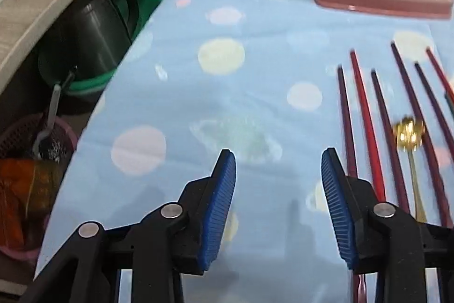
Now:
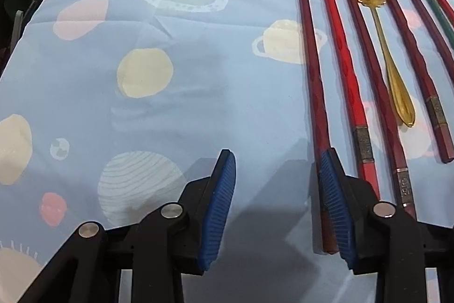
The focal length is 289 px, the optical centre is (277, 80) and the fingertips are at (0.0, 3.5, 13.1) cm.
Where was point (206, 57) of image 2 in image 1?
[266, 211]
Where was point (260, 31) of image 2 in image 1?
[312, 185]
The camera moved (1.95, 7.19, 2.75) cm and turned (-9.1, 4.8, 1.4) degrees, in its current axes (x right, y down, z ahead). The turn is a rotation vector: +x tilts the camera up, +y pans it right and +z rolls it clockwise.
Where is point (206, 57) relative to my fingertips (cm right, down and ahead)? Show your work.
Same point in image 1: (266, 211)
Lens distortion: too large to triangulate
Depth by eye ≈ 16.1 cm
Right of the camera = (x − centre x) × depth / focal length = (206 − 277) × 16.1 / 289 = -4.0 cm
Down from the camera = (y − centre y) × depth / focal length = (57 − 80) × 16.1 / 289 = -1.3 cm
Offset = (right, down, depth) − fingertips = (-4.0, -1.3, 16.1) − (0.0, 3.5, 13.1) = (-4.0, -4.8, 3.0) cm
Would closing now pinch that exact spot? no
